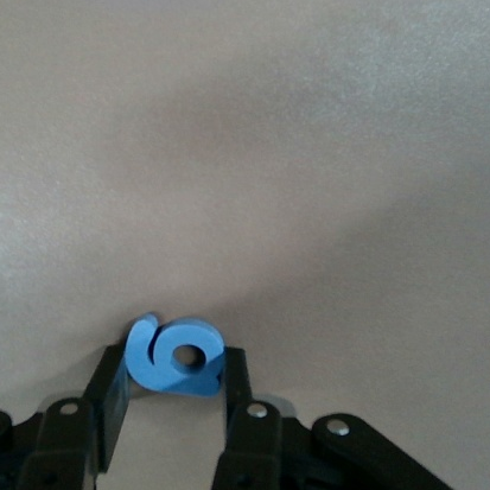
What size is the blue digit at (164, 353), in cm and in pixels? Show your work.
Real size ≈ 3.2 cm
Endpoints: (126, 349), (223, 360)
Size in pixels = sqrt((223 - 126)^2 + (360 - 349)^2) = 98 px
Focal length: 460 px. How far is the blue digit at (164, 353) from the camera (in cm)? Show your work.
Distance = focal length * real size / size in pixels = 460 * 3.2 / 98 = 15.0 cm
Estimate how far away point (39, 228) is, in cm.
15.6
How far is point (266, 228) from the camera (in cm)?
15.8
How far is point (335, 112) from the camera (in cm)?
15.6
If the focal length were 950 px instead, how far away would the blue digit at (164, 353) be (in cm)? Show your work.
Distance = focal length * real size / size in pixels = 950 * 3.2 / 98 = 31.0 cm
